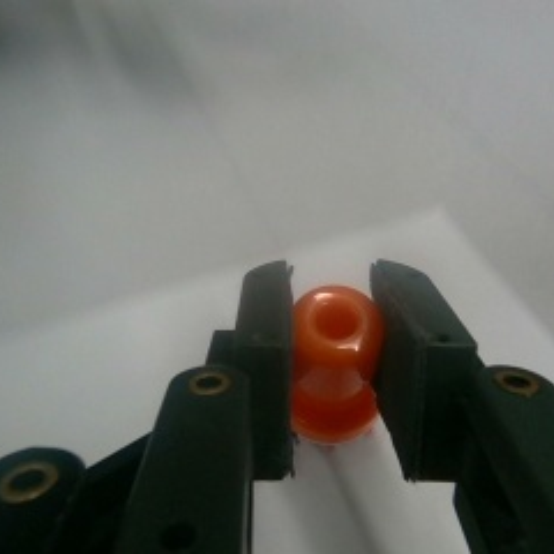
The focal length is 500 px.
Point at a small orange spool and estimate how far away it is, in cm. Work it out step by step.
Position in the image: (338, 322)
Opposite edges: (335, 442), (339, 287)
Size in pixels = √((339 - 335)² + (442 - 287)²) = 155 px
Actual size ≈ 3.0 cm
Depth = focal length · actual size / size in pixels = 500 · 3.0 / 155 = 9.7 cm
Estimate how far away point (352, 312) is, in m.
0.091
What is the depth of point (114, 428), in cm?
11.9
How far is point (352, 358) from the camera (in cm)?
8.6
